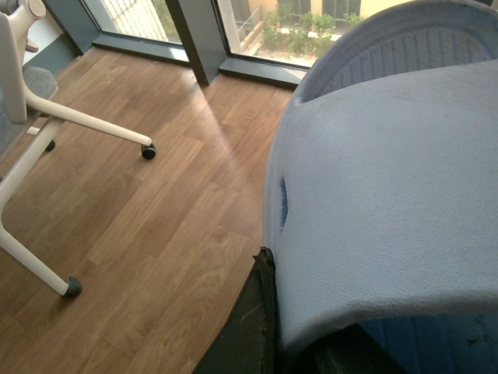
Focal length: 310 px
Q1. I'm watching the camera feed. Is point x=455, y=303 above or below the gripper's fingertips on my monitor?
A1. below

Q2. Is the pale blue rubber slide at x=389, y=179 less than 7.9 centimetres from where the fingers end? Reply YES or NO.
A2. YES

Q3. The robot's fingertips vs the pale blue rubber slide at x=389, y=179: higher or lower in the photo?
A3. lower

